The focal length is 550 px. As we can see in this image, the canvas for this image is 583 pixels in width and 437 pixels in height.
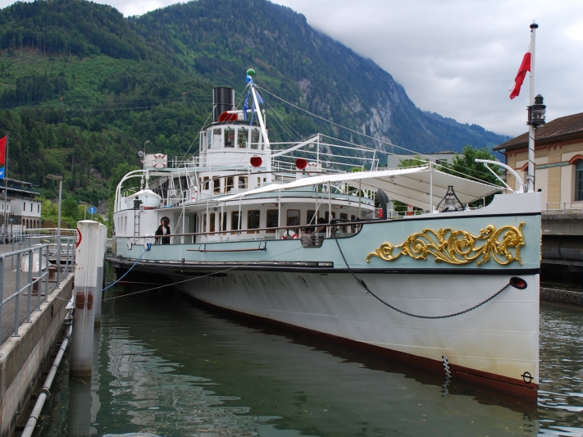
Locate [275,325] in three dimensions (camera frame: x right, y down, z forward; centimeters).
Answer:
(-42, 271, 1394)

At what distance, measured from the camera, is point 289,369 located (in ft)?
34.0

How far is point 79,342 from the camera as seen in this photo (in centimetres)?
911

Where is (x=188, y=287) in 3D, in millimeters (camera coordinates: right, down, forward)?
(-3607, 2406, 19198)

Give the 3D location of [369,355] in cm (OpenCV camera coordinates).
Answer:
(159, 279, 1115)

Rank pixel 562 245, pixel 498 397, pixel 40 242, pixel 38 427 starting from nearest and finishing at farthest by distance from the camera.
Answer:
pixel 38 427 → pixel 498 397 → pixel 40 242 → pixel 562 245

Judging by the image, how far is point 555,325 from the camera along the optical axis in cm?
1613

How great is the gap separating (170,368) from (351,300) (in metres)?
3.80

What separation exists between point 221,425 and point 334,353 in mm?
4404

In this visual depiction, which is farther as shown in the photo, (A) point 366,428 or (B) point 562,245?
(B) point 562,245

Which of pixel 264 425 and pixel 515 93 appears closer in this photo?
pixel 264 425

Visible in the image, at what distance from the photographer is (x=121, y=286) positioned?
26.0 metres

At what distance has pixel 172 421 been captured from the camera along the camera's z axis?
760 cm

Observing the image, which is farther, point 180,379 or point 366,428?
point 180,379

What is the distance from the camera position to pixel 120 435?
703cm

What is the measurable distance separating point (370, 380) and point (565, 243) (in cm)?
2066

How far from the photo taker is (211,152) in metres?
20.8

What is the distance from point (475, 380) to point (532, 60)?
5996 millimetres

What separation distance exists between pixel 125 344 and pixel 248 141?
1091 centimetres

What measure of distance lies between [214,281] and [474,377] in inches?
350

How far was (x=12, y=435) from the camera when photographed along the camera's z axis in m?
6.51

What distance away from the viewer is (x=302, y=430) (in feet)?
24.1

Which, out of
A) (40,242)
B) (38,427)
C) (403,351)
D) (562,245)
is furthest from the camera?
(562,245)
